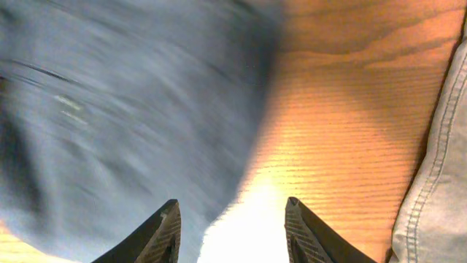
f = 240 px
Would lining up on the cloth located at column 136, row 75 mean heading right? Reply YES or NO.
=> NO
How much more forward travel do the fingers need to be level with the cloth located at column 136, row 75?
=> Looks like 14.6cm.
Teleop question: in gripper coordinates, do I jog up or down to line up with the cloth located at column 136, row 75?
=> Move the gripper up.
